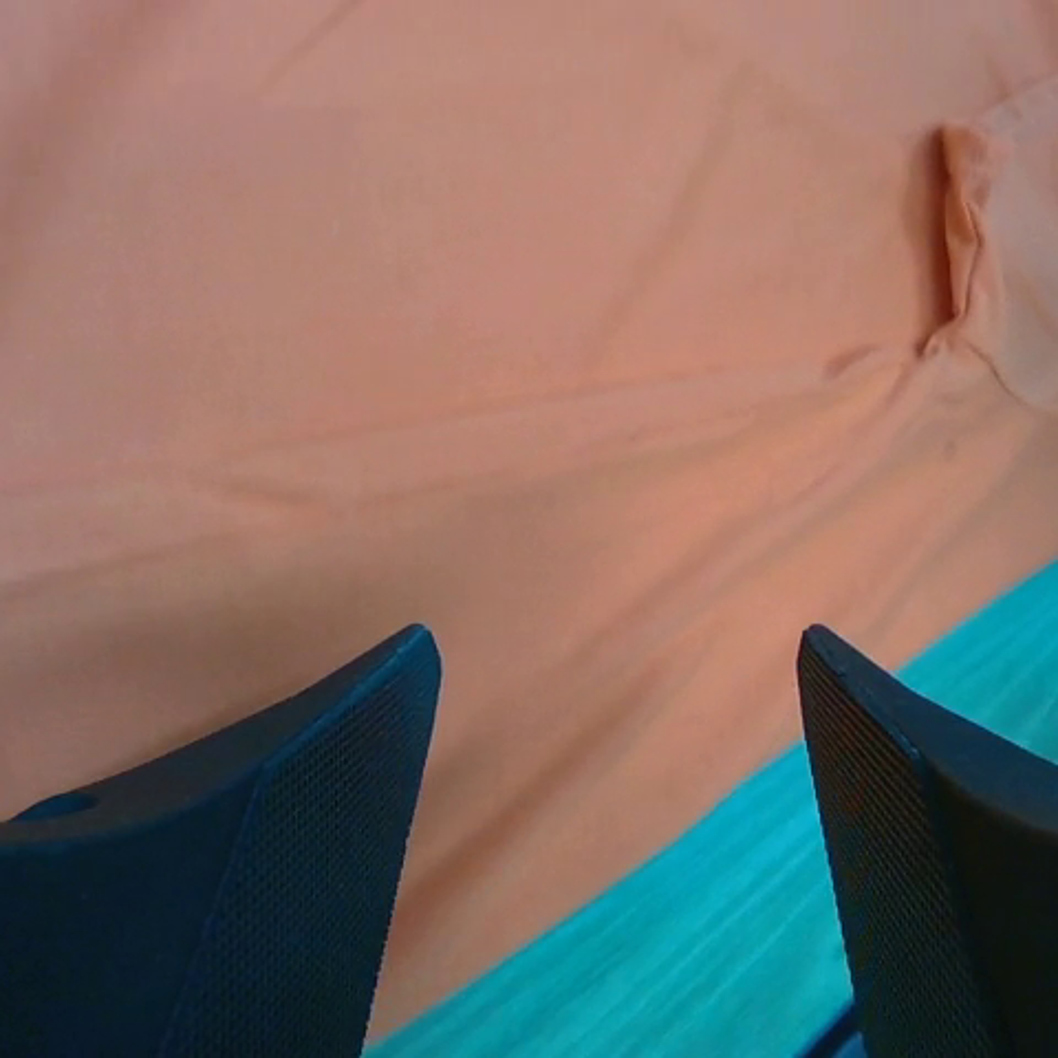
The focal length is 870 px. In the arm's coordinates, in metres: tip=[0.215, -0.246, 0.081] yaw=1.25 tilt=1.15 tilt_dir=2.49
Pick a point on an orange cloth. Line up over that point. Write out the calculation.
Orange cloth: at (607, 340)
Where the gripper would land: (453, 659)
Offset right in the image ≈ 0.040 m
Offset up in the image ≈ 0.088 m
Image right, in the arm's axes = (cos(yaw), sin(yaw)) = (cos(1.25), sin(1.25)) = (0.315, 0.949)
Image up, in the arm's axes = (-sin(yaw), cos(yaw)) = (-0.949, 0.315)
Move = offset right × image right + offset up × image up = 0.040 × (0.315, 0.949) + 0.088 × (-0.949, 0.315) = (-0.071, 0.066) m
Target = tip + move = (0.215, -0.246) + (-0.071, 0.066) = (0.144, -0.180) m
Length of the move = √((-0.071)² + 0.066²) = 0.097 m
Lined up before the move (within 0.02 m)? 0.097 ≥ 0.02, so no
